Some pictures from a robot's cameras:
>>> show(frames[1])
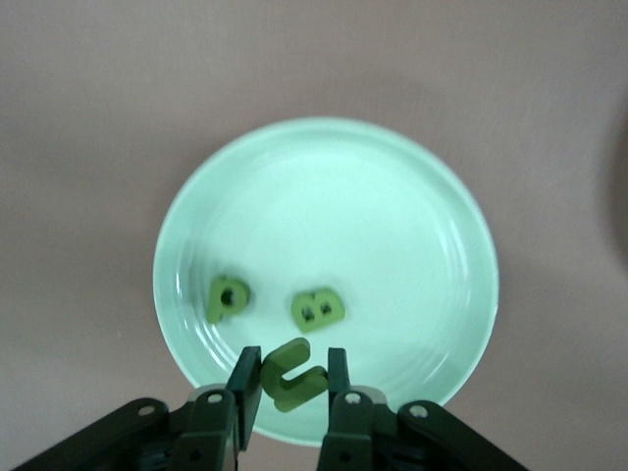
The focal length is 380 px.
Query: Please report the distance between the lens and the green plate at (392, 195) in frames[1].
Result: 222 mm
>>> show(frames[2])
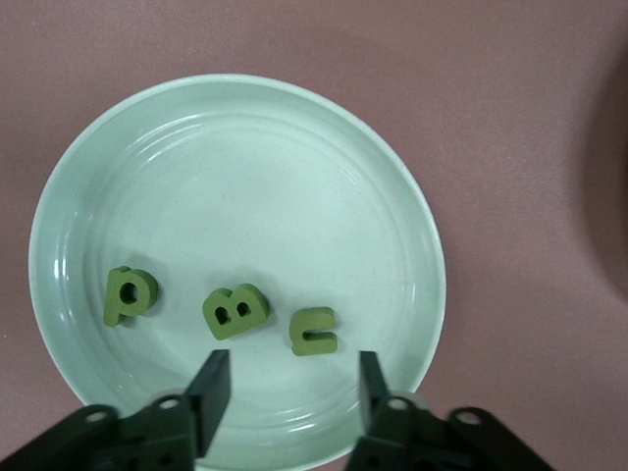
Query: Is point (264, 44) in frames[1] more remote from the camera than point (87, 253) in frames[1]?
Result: no
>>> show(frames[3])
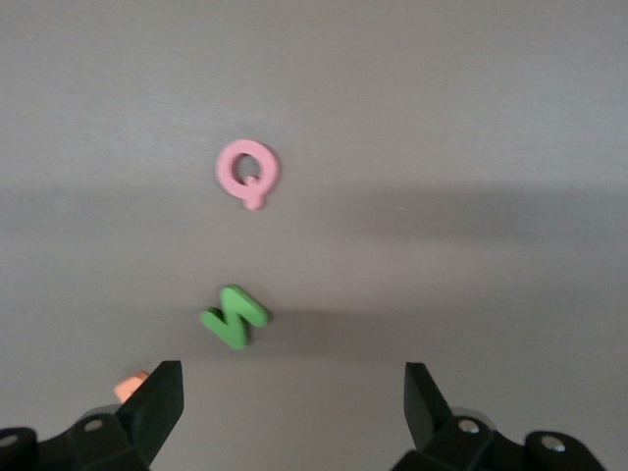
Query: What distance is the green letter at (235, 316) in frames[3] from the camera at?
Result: 230 mm
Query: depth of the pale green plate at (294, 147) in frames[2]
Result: 183 mm
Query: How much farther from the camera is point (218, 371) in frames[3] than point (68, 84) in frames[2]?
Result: 56 mm
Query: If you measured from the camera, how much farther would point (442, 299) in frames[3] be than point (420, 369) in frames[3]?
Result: 89 mm
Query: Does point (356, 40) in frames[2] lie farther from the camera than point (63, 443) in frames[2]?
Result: yes
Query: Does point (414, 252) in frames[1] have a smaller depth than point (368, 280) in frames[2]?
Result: no
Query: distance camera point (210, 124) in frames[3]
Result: 219 mm
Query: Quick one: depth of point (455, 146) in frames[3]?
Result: 214 mm
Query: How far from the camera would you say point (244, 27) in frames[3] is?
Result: 209 mm
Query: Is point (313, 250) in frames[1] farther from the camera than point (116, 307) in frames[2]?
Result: yes
